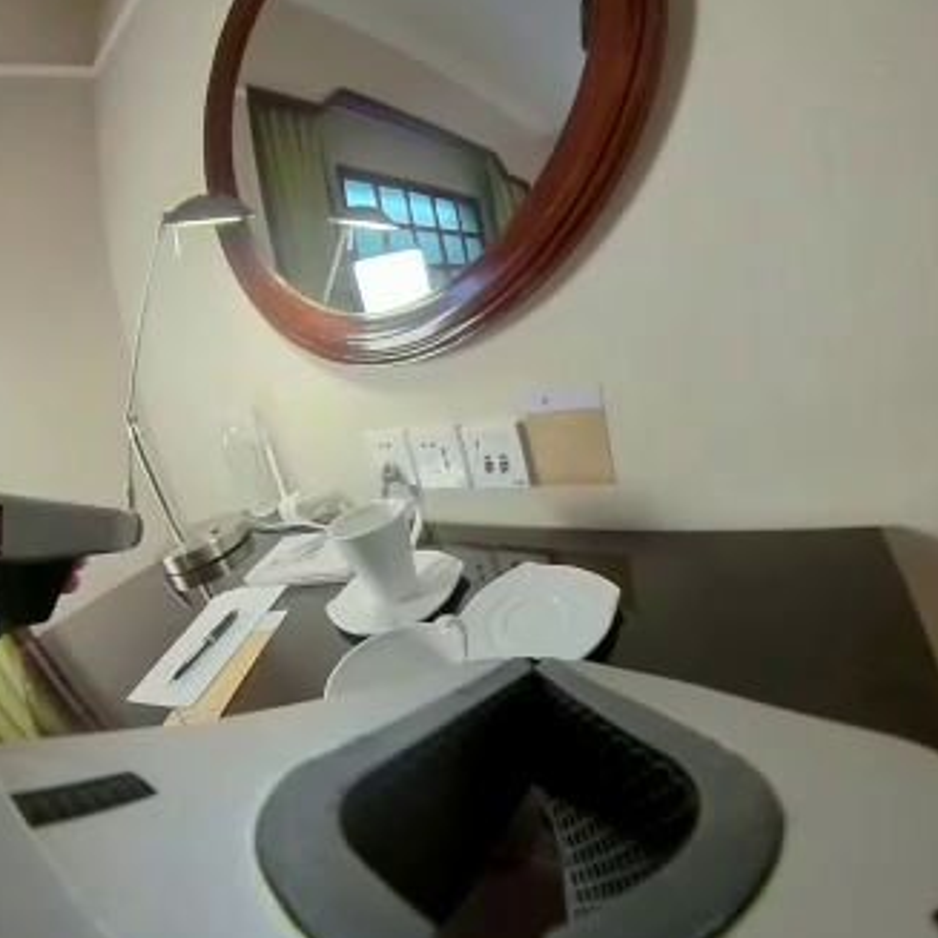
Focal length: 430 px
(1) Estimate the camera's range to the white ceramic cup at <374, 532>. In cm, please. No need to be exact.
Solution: About 39 cm.
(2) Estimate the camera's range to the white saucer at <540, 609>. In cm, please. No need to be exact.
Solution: About 38 cm.
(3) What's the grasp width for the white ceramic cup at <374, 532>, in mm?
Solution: About 70 mm.
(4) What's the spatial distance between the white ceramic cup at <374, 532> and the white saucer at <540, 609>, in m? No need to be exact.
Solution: About 0.17 m.
